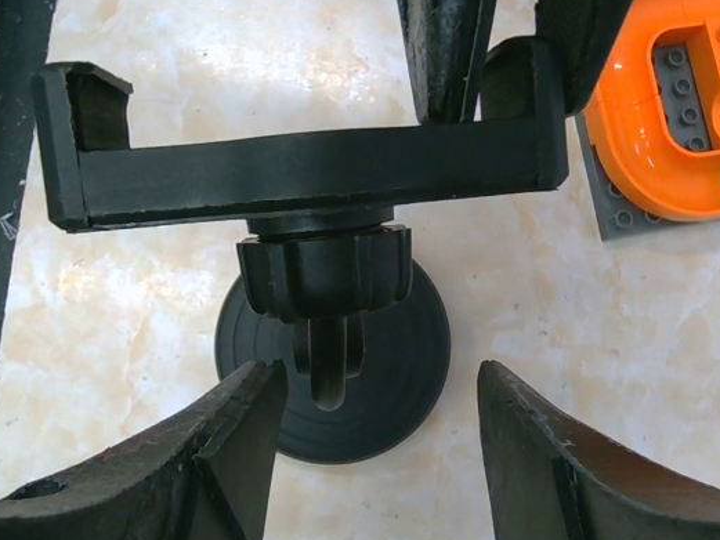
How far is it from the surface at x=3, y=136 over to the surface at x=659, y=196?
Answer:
32.8 centimeters
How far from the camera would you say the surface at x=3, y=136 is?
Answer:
31.1 centimeters
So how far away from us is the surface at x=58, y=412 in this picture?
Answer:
28.8 centimeters
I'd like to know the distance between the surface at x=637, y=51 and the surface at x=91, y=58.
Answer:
27.4 centimeters
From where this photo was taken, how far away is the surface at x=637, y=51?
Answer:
29.3 centimeters
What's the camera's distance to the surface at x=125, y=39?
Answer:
31.5 centimeters
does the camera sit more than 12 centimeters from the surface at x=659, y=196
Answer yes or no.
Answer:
Yes
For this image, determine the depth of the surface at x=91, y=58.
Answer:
31.3 centimeters
